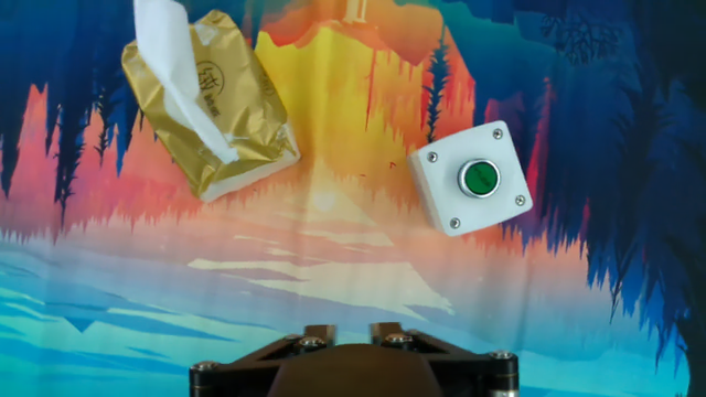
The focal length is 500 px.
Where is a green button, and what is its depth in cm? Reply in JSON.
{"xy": [479, 178], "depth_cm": 36.1}
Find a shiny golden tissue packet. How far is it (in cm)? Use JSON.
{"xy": [238, 100], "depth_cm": 37.9}
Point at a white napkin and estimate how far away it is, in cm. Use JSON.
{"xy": [166, 47], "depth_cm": 34.5}
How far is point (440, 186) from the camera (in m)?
0.370
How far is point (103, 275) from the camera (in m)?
0.434
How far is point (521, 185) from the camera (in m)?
0.375
